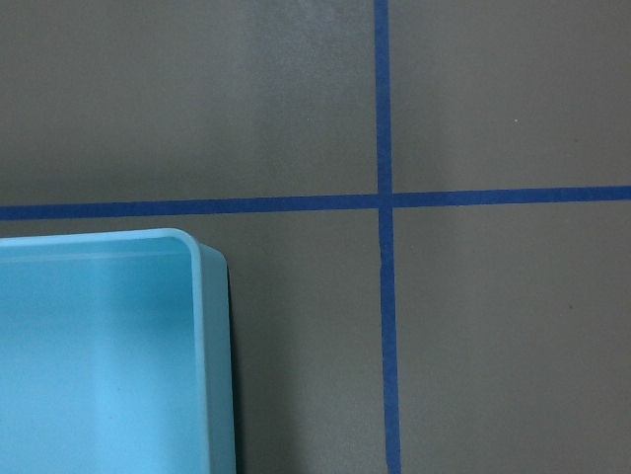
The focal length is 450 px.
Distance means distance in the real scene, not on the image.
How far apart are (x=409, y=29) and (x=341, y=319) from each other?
0.696ft

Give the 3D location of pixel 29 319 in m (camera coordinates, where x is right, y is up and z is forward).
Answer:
(-0.203, -0.060, 0.322)

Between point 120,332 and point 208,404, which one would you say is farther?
point 120,332

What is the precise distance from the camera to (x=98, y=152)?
0.326 metres

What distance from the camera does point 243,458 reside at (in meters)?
0.319

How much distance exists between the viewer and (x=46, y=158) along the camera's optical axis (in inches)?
12.87

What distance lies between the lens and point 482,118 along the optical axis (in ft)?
1.057

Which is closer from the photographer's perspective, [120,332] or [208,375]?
[208,375]

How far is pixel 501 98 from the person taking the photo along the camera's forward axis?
1.057 feet

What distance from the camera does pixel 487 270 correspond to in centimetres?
32.0

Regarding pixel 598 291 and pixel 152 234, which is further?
pixel 598 291

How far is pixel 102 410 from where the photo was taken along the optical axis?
0.319 metres

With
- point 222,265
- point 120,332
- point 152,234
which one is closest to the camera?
point 152,234

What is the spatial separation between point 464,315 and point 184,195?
215mm

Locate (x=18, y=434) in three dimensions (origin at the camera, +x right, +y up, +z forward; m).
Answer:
(-0.210, -0.141, 0.319)

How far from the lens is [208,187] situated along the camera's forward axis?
32.4cm

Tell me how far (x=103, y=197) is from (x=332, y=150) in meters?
0.168

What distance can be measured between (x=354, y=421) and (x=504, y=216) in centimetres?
17.8

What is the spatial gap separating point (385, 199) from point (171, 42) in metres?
0.191

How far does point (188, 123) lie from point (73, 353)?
0.595ft

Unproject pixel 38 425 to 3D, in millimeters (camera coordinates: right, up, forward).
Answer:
(-195, -134, 319)

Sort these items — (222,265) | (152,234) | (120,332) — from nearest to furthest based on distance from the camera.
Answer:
(152,234), (222,265), (120,332)

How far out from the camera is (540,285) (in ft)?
1.046
